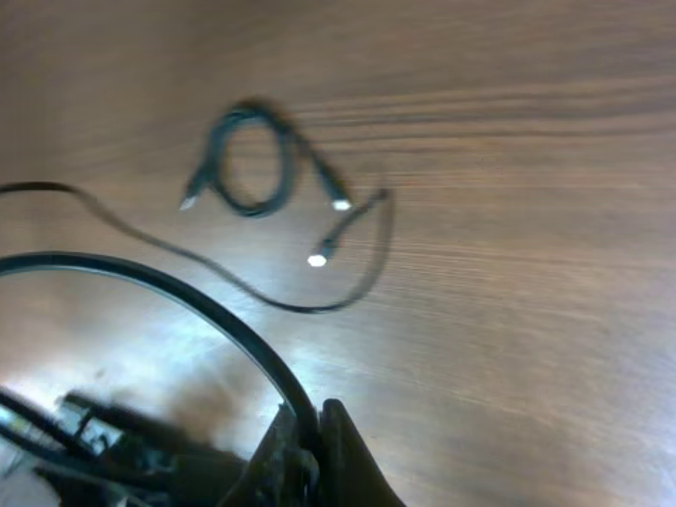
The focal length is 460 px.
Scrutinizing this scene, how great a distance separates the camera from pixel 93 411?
0.629m

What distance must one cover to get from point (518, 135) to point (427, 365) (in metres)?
0.170

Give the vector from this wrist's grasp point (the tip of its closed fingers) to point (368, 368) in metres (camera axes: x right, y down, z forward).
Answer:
(0.028, 0.057, 0.272)

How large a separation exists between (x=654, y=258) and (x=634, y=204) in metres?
0.031

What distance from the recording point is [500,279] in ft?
0.963

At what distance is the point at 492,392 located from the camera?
0.317m

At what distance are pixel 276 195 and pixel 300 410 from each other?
0.297m

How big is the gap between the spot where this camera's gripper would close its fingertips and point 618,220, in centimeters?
22.7

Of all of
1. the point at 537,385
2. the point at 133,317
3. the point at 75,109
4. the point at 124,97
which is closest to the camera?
the point at 537,385

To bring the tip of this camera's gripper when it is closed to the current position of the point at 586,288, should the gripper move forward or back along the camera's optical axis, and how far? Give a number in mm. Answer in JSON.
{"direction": "forward", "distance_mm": 175}

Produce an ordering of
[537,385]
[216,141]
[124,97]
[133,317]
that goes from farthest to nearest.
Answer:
[133,317] > [124,97] > [216,141] > [537,385]

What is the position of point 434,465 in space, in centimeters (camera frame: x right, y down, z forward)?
(7.5, 16.5, 35.8)

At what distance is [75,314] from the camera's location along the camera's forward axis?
1.972ft

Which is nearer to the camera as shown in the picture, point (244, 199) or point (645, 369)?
point (645, 369)

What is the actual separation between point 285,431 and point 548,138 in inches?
9.51

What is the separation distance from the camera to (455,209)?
0.973 ft

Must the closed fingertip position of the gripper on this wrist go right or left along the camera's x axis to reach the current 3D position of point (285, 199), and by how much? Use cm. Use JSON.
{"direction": "left", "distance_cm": 3.8}

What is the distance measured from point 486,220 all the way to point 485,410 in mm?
135

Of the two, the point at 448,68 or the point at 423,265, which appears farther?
the point at 423,265

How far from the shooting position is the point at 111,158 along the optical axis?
1.539 feet

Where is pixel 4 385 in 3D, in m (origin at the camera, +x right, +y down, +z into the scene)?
(-0.619, 0.245, 0.816)

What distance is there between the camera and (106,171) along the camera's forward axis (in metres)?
0.481

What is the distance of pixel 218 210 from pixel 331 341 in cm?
15.3

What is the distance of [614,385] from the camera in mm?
275

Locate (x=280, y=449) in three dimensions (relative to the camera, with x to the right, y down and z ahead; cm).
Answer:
(-0.9, 3.0, 6.8)

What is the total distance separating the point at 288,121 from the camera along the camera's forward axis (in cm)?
34.4

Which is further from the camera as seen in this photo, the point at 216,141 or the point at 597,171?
the point at 216,141
